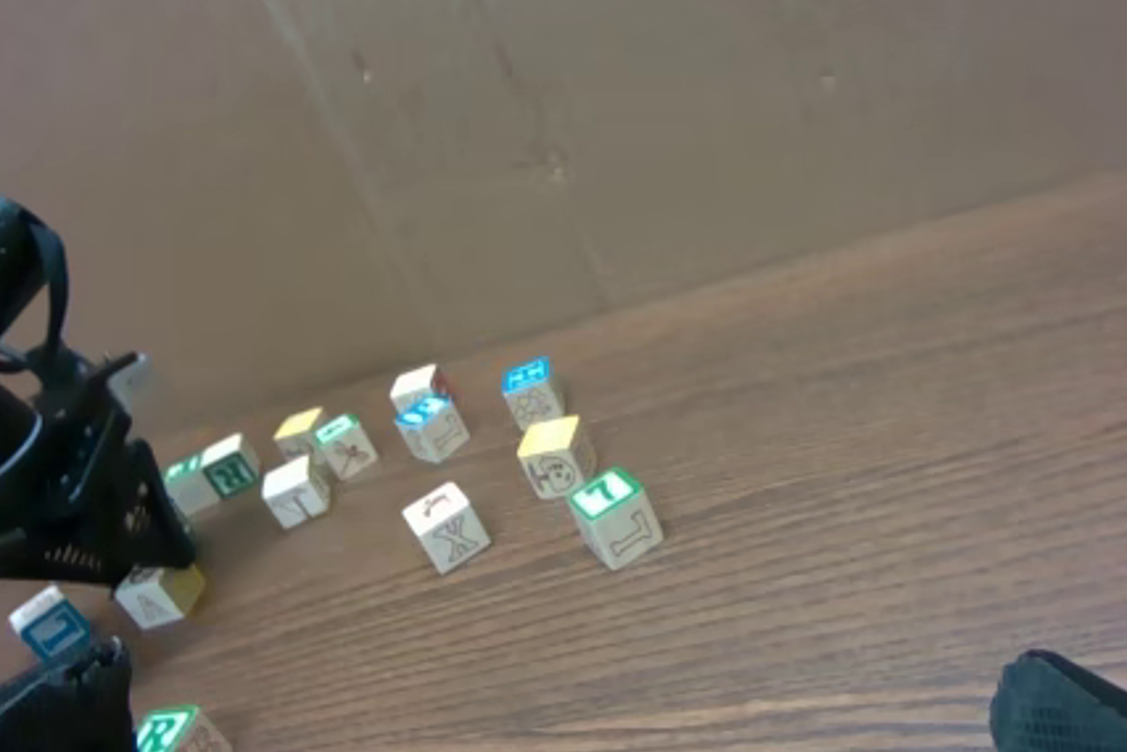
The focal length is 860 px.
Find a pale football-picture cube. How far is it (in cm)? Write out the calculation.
Location: (442, 515)
Endpoints: (427, 493), (466, 559)
Apparent size = √((466 - 427)² + (559 - 493)²) = 77 px
Physical size ≈ 3.9 cm
Distance from the camera = focal length × physical size / apparent size = 860 × 3.9 / 77 = 43.6 cm
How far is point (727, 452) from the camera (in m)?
0.439
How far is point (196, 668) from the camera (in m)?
0.450
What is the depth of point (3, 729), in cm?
7.4
